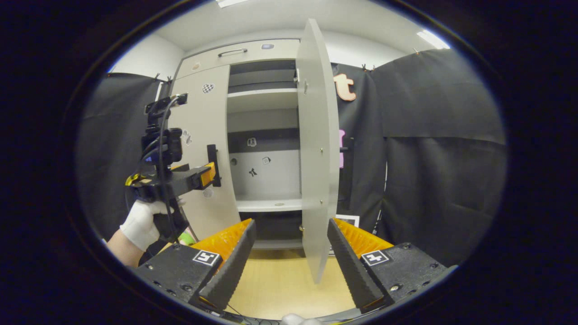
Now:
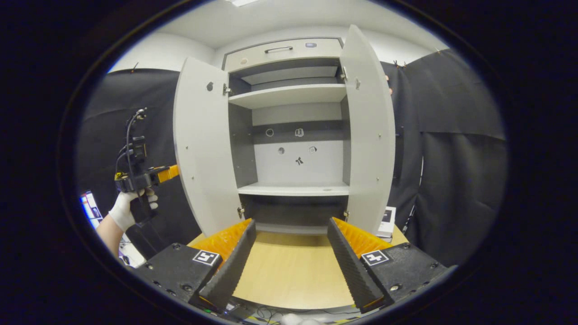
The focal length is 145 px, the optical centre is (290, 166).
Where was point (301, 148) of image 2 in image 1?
[254, 159]
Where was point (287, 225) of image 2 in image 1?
hidden
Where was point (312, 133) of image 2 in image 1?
[265, 142]
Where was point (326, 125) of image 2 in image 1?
[280, 134]
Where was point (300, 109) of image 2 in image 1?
[253, 117]
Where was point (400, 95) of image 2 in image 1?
[365, 100]
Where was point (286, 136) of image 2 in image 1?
[238, 147]
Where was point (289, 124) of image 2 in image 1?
[241, 133]
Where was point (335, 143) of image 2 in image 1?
[290, 152]
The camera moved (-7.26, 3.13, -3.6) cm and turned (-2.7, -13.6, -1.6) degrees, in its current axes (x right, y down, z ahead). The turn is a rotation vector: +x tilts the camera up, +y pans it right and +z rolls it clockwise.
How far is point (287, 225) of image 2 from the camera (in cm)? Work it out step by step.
Match in image 1: hidden, so can't triangulate
Depth ≈ 70.5 cm
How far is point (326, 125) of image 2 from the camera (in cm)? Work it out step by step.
Match in image 1: (280, 134)
Lens distortion: too large to triangulate
Depth ≈ 75.7 cm
